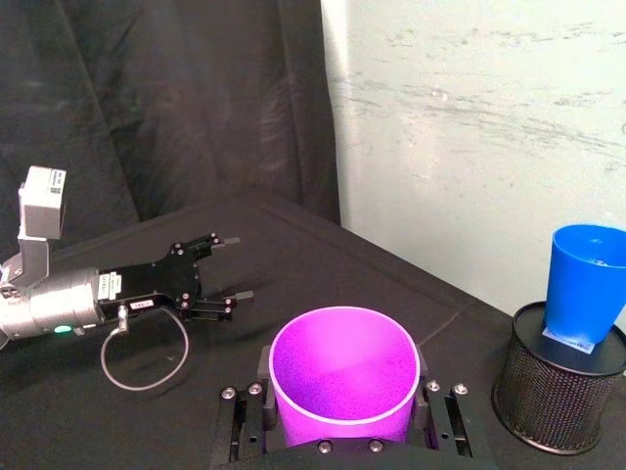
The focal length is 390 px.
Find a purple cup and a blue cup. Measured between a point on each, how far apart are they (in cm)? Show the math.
Purple cup: pixel (344, 362), depth ≈ 16.7 cm
Blue cup: pixel (585, 303), depth ≈ 28.2 cm
Difference in the image plane ≈ 18.8 cm
Depth difference = 28.2 - 16.7 = 11.5 cm
Straight-line distance = √(difference in the image plane² + depth difference²) = √(18.8² + 11.5²) = 22.0 cm
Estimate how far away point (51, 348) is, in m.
0.491
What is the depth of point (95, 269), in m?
0.385
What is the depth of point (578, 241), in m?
0.313
